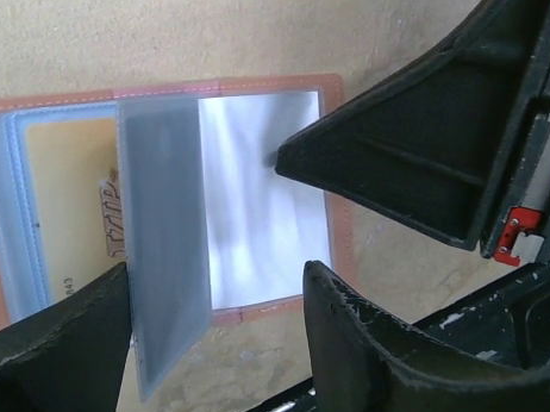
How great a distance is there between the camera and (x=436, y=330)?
0.267 metres

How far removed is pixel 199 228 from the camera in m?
0.185

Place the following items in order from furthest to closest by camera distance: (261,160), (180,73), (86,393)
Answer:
(261,160) → (180,73) → (86,393)

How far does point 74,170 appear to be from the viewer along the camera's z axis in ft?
0.521

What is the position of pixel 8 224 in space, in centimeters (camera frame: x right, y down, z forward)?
(-9.4, 0.7, 15.7)

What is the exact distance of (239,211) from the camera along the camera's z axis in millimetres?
199

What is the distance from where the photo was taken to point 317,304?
4.86 inches

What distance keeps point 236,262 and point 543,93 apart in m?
0.129

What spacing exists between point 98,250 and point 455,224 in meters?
0.127

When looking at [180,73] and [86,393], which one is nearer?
[86,393]

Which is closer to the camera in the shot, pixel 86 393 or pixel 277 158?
pixel 86 393

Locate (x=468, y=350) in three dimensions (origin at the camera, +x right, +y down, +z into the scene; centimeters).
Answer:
(11.3, 8.5, 28.1)

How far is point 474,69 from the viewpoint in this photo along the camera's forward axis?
0.143m

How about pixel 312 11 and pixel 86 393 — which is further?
pixel 312 11

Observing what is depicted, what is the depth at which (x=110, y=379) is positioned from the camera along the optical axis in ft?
0.367

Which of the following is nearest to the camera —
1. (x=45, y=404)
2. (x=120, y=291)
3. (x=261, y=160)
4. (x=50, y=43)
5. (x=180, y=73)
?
(x=45, y=404)

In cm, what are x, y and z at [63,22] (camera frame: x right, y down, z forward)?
(-7.5, -6.5, 15.6)

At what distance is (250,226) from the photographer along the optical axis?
203 millimetres

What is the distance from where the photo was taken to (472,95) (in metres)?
0.146

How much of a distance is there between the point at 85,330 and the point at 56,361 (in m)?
0.015

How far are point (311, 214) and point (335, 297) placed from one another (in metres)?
0.109

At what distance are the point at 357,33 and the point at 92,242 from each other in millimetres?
144

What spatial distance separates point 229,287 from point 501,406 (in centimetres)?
16.6
